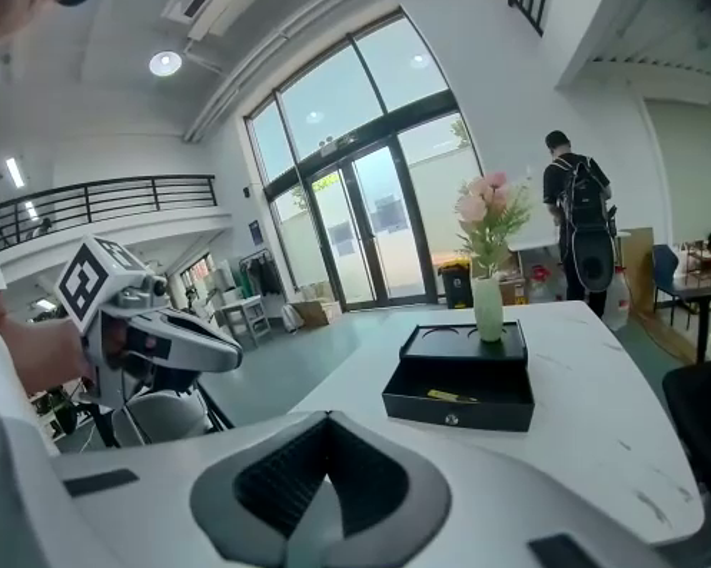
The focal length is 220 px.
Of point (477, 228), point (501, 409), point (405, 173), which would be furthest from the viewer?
point (405, 173)

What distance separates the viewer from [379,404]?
1.320ft

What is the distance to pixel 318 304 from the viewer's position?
3.403m

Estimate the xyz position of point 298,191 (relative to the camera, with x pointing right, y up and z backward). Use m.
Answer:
(-0.994, 1.685, -3.681)

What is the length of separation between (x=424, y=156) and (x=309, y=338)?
3.037 metres

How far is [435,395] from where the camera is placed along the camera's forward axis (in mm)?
373

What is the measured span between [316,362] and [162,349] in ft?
7.502

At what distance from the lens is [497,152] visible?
215.5 centimetres

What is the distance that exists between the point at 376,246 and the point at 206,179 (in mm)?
4025

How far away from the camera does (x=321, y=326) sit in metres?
3.440

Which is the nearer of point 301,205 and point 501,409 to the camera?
point 501,409

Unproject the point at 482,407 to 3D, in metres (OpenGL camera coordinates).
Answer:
(0.192, -0.176, -0.270)

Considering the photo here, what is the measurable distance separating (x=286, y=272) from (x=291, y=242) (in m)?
0.585

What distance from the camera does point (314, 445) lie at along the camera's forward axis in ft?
0.279

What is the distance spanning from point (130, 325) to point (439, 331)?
21.96 inches

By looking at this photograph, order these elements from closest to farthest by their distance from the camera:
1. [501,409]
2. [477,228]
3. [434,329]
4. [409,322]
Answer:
[501,409], [477,228], [434,329], [409,322]

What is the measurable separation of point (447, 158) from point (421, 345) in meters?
3.042

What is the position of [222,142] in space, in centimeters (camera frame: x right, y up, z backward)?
(-273.4, 311.6, -373.6)

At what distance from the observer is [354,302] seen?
379.3 cm

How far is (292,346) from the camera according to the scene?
2865 millimetres

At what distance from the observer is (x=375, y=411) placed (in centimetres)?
38.3

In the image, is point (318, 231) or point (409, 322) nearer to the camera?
point (409, 322)

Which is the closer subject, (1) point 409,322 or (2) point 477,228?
(2) point 477,228
